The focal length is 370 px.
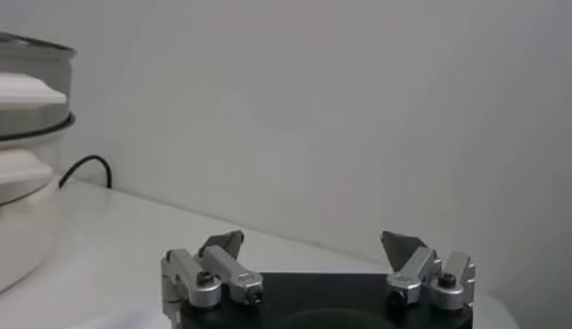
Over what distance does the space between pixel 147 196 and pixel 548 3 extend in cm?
62.4

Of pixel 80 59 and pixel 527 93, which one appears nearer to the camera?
pixel 527 93

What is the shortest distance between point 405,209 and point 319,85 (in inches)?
8.30

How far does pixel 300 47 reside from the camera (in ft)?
1.64

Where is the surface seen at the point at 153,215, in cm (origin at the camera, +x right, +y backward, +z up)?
(-19.6, -54.9, -7.6)

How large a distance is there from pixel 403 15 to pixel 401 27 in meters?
0.01

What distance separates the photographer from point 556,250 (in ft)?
1.55

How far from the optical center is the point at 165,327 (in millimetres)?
315

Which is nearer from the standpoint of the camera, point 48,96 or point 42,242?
point 48,96

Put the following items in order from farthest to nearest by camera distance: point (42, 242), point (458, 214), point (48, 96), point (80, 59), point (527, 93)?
1. point (80, 59)
2. point (458, 214)
3. point (527, 93)
4. point (42, 242)
5. point (48, 96)

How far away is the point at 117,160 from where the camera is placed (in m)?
0.61

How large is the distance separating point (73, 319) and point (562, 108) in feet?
1.90

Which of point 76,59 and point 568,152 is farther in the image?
point 76,59

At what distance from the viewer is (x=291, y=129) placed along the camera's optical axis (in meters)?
0.53

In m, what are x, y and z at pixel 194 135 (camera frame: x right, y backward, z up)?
(-0.140, -0.565, 0.045)

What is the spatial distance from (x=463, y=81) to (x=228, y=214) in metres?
0.39

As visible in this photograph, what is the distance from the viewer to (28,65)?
290 millimetres

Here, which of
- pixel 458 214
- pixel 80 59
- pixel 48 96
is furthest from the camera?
pixel 80 59

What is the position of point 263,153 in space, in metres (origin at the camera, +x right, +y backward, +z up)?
(-0.032, -0.543, 0.017)

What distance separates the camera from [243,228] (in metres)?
0.57

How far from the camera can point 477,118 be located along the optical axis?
0.46 meters

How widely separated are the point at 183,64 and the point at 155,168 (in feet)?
0.57

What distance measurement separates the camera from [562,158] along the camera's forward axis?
0.45 m
